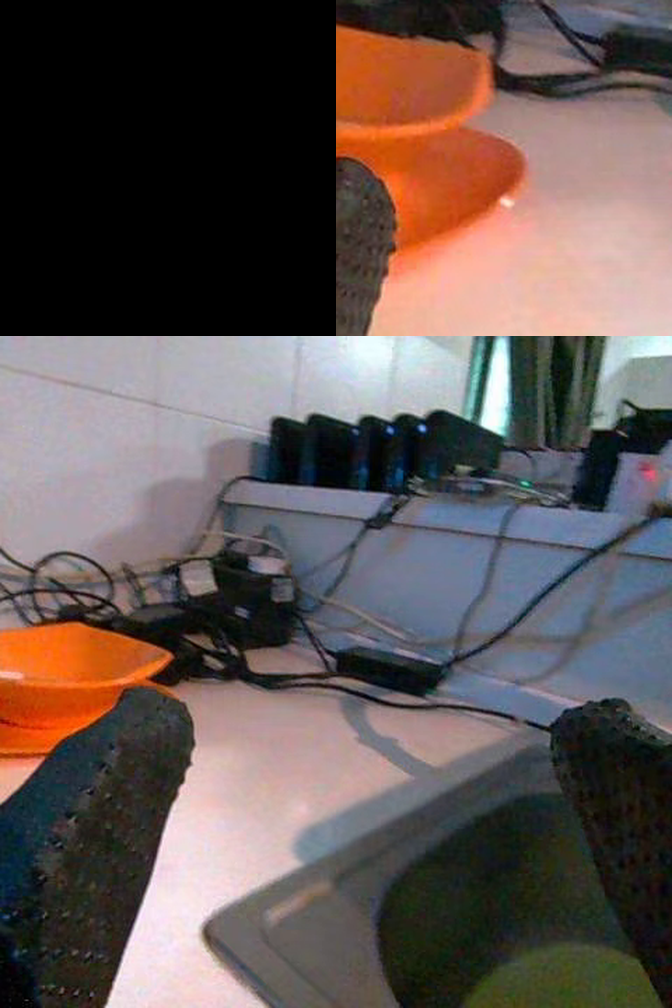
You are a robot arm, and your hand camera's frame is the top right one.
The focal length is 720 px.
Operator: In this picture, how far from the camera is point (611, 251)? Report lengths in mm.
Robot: 326 mm
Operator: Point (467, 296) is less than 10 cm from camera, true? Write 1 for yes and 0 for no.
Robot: 0
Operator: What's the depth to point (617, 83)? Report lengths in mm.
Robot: 534 mm
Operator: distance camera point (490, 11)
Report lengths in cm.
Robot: 66.1 cm
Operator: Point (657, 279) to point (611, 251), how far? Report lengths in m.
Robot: 0.028 m
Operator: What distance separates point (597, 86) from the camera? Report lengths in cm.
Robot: 52.4 cm
